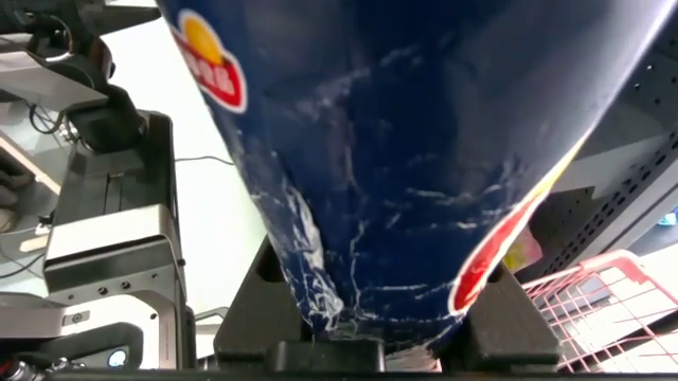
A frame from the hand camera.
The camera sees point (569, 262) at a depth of 509 mm.
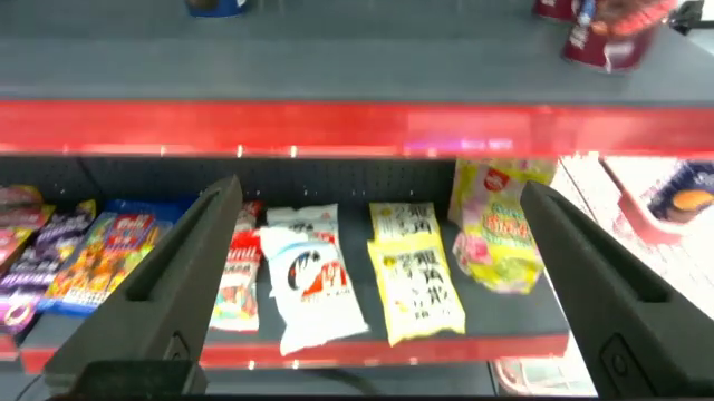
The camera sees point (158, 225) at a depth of 644 mm.
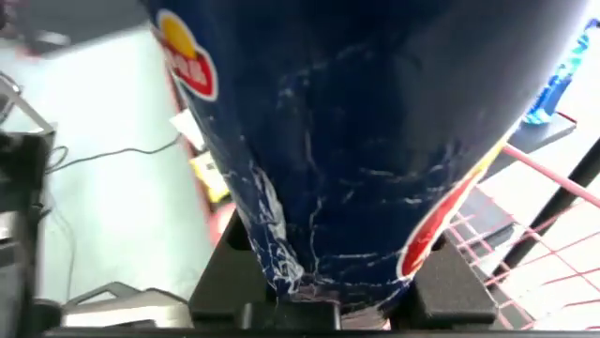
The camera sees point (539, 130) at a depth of 620 mm.
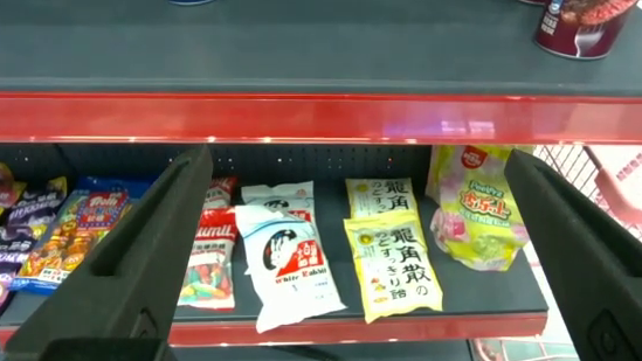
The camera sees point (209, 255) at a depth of 606 mm.
